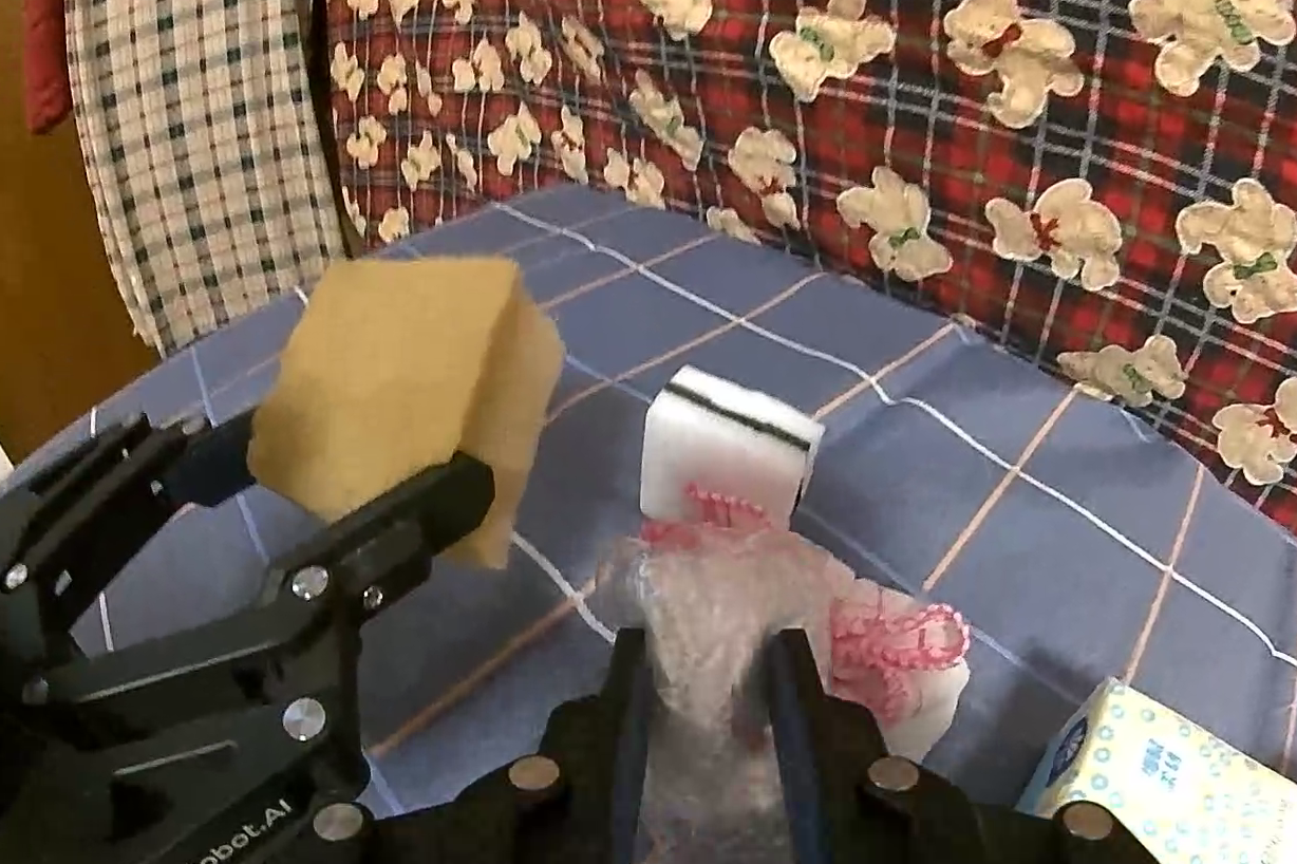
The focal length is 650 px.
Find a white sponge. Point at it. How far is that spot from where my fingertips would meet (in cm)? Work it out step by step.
Where the fingertips would meet: pixel (711, 660), depth ≈ 12.9 cm
White sponge: pixel (718, 437), depth ≈ 20.1 cm
Forward = object depth − fingertip depth = 20.1 − 12.9 = 7.2 cm
Right of the fingertips ≈ 0.3 cm
Down from the fingertips ≈ -5.0 cm
Distance = √(forward² + right² + down²) = √(7.2² + 0.3² + (-5.0)²) = 8.8 cm
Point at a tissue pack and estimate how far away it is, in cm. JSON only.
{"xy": [1205, 790], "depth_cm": 11.7}
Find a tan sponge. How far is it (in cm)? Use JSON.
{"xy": [413, 361], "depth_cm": 12.8}
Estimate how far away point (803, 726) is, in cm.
9.0
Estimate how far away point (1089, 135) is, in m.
0.235
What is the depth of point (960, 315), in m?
0.355
